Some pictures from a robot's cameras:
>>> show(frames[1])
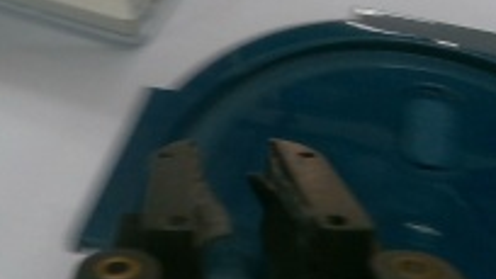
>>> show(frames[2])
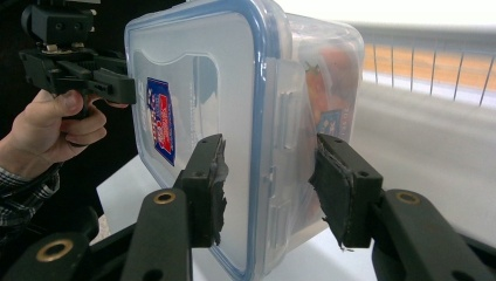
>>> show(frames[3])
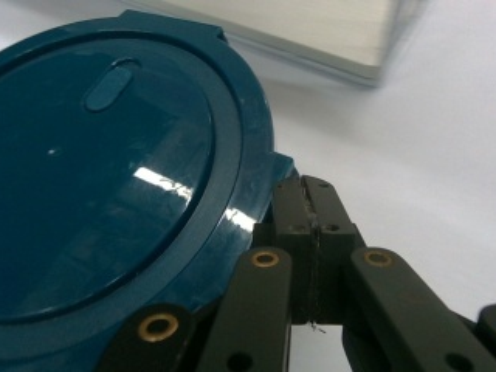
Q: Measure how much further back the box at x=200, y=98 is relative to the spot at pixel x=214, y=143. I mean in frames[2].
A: 2.1 inches
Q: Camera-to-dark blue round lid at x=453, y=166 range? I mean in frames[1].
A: 7.0 inches
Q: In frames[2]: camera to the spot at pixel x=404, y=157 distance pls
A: 11.4 inches
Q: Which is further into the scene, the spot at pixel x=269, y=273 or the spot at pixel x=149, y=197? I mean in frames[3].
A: the spot at pixel x=149, y=197
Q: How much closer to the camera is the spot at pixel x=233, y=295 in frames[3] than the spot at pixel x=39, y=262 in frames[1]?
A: 5.1 inches
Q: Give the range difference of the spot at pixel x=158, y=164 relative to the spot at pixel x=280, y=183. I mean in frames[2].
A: 5.4 inches
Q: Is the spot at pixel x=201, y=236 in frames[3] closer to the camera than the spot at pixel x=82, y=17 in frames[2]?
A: yes
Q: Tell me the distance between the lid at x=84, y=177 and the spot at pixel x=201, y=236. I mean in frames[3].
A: 2.1 inches
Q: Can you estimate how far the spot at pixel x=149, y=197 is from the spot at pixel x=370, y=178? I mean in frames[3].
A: 4.6 inches
